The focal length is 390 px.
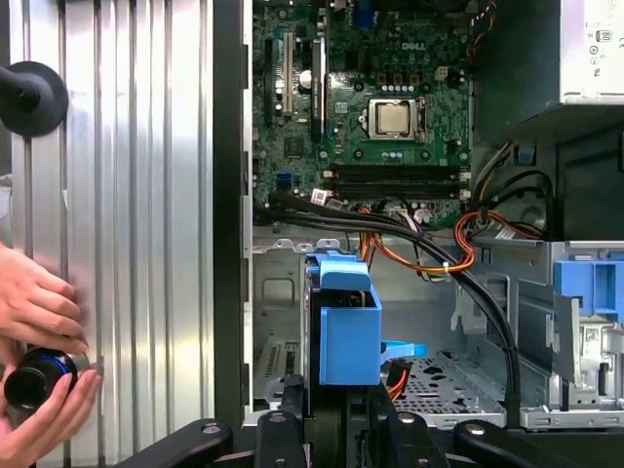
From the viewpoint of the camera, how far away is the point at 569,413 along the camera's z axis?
11.31 inches

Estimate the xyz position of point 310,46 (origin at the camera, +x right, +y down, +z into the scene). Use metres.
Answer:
(-0.002, -0.208, 0.415)

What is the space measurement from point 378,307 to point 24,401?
1.466 feet

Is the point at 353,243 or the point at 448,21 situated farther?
the point at 448,21

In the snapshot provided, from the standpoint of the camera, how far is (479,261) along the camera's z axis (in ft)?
1.336

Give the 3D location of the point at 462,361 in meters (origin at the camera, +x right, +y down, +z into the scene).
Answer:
(0.169, 0.138, 0.431)

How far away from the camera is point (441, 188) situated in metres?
0.426

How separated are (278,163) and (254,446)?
35.0 cm

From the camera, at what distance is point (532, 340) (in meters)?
0.312

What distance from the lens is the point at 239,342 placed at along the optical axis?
271 millimetres

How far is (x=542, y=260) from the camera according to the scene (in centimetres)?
30.0

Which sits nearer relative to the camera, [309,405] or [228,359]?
[309,405]

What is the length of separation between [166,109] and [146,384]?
1.044 ft

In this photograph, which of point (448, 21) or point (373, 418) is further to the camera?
point (448, 21)

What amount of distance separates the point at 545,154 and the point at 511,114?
0.388 ft

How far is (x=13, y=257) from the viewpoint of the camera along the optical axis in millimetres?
413

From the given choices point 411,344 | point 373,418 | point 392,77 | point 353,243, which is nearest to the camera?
point 373,418

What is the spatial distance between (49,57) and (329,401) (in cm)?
50.4

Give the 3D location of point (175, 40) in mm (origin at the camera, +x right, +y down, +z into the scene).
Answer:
(-156, -227, 438)

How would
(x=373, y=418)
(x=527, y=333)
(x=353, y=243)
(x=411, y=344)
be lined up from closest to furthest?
(x=373, y=418) < (x=411, y=344) < (x=527, y=333) < (x=353, y=243)

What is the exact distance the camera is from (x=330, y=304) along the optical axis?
0.128 meters

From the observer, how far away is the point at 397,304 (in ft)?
1.473

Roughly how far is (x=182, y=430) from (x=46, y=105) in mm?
462
